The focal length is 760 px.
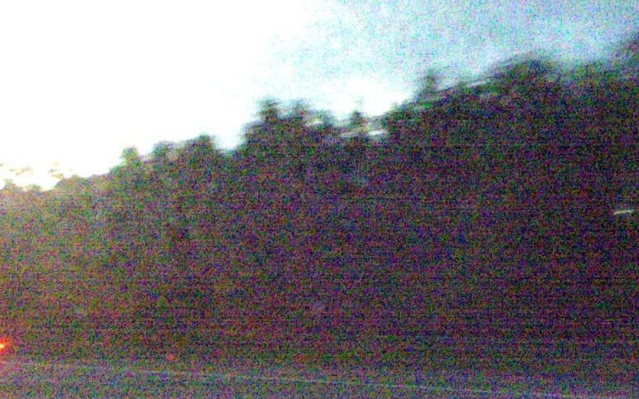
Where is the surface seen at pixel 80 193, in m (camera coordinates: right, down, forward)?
(-17.89, -0.27, 61.68)

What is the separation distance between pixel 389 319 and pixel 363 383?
22.9 m

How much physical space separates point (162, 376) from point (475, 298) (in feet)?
64.3

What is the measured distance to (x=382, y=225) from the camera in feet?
147

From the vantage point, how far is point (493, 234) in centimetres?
3418

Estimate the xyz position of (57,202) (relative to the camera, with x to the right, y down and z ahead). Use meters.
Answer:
(-19.46, 0.45, 61.27)

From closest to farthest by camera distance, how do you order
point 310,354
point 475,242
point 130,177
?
point 310,354
point 475,242
point 130,177

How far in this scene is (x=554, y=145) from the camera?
123 feet

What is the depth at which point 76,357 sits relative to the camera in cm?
2502

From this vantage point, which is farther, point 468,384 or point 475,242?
point 475,242

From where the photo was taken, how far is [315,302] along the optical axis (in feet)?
154

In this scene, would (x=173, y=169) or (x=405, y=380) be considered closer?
(x=405, y=380)

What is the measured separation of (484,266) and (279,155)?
2246 centimetres

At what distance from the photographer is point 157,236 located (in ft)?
195

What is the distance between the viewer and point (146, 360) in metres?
23.0

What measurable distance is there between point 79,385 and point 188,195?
4537 cm

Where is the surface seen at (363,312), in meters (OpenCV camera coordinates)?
(2.59, 6.26, 44.00)

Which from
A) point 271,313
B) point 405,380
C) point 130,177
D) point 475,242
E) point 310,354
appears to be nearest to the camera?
point 405,380

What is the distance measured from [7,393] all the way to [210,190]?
3979 cm

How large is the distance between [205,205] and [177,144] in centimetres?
1446

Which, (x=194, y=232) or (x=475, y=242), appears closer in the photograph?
(x=475, y=242)

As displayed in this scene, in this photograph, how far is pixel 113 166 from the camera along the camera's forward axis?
78122 millimetres

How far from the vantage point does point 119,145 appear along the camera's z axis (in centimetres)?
6490
